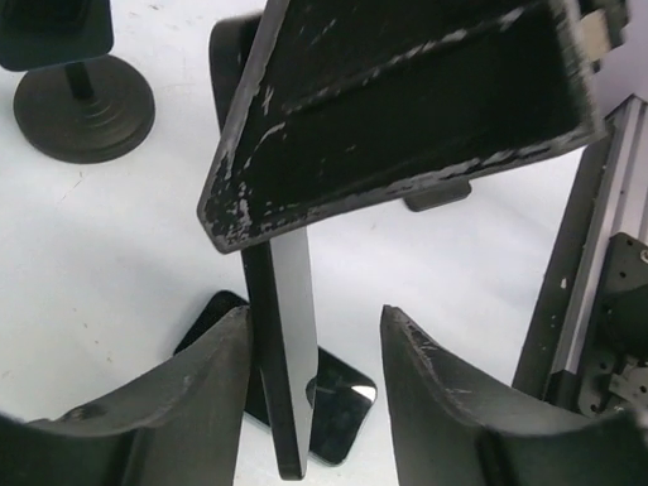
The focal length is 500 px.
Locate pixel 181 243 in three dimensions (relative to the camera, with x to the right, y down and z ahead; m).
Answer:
(-0.115, 0.000, 0.396)

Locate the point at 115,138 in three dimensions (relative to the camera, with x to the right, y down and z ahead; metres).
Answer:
(-0.174, -0.087, 0.411)

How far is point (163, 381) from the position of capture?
90mm

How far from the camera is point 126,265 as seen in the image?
379mm

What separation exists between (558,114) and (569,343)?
41.4 centimetres

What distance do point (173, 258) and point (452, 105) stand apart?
336 millimetres

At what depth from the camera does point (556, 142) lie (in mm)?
81

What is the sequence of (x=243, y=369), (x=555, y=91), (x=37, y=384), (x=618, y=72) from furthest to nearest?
(x=618, y=72) → (x=37, y=384) → (x=243, y=369) → (x=555, y=91)

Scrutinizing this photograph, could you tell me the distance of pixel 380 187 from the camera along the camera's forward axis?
0.310 feet

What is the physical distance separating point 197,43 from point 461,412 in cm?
49.4

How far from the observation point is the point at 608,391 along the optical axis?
0.41m

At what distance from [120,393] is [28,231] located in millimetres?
346

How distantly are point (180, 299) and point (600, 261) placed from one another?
395 mm

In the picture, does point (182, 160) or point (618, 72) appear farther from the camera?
point (618, 72)

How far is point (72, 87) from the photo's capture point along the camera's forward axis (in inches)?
15.63

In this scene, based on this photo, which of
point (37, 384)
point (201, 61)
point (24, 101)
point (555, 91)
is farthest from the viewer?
point (201, 61)

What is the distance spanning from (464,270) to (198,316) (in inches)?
9.19

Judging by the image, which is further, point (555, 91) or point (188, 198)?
point (188, 198)

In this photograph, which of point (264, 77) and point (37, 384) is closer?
point (264, 77)

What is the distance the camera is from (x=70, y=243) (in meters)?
0.38

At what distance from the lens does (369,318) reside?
0.40 meters

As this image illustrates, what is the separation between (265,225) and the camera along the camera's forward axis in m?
0.10

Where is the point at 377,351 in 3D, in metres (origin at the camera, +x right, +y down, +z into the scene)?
(0.042, 0.087, 0.393)
